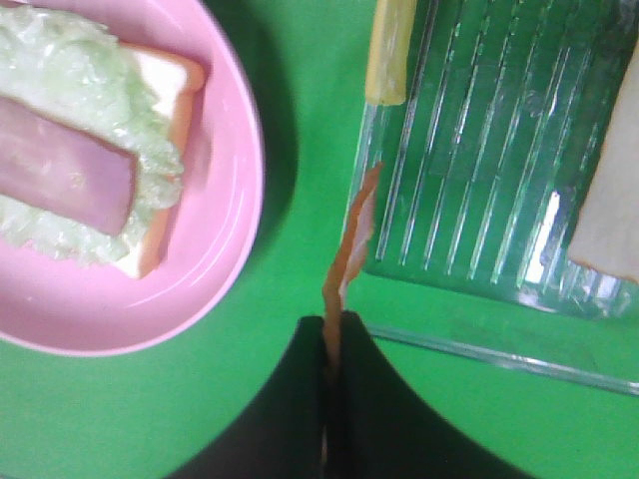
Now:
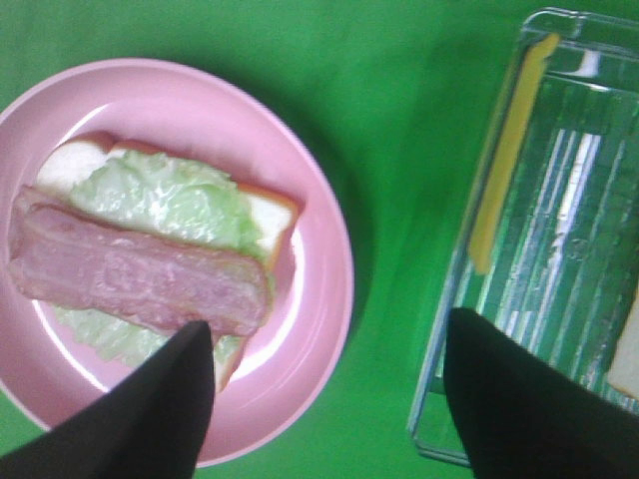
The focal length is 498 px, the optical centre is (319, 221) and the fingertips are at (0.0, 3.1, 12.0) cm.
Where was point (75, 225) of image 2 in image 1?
out of view
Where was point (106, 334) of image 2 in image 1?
[9, 218]
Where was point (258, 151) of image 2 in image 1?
[150, 5]
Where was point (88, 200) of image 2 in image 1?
out of view
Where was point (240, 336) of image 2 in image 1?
[148, 216]
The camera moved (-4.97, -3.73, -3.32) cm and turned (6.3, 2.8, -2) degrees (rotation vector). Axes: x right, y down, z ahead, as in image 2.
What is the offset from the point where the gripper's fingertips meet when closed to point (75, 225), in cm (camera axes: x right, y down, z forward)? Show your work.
Same point in image 1: out of view, so can't triangulate
Depth by eye ≈ 24.8 cm
Right of the camera ≈ -12.0 cm
Down from the camera ≈ 0.2 cm
Offset = (right, down, depth) − fingertips = (-12.0, 0.2, 24.8) − (0.0, 3.1, 12.0) = (-12.0, -2.9, 12.8) cm
Is that point where the fingertips would close? no
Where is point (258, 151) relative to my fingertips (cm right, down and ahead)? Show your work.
Same point in image 1: (150, 5)
Lens distortion: small
Without the rotation = (150, 5) rotated by (-6.3, -2.8, 2) degrees = (137, 58)
Shift in x = 137 − 258 = -121 px
Pixels from centre = 137 − 319 = -182 px
Depth = (focal length × move right − pixels from centre × move ahead) ÷ shift = (498 × (-4.97) − (-182) × (-3.32)) ÷ (-121) = (-2475.06 − 604.24) ÷ (-121) = -3079.3 ÷ (-121) = 25.4 cm
Right of the camera = (x − centre x) × depth ÷ focal length = (258 − 319) × 25.4 ÷ 498 = -3.1 cm
Down from the camera = (y − centre y) × depth ÷ focal length = (151 − 221) × 25.4 ÷ 498 = -3.6 cm
Offset = (right, down, depth) − fingertips = (-3.1, -3.6, 25.4) − (0.0, 3.1, 12.0) = (-3.1, -6.7, 13.4) cm
Is that point where the fingertips would close? no
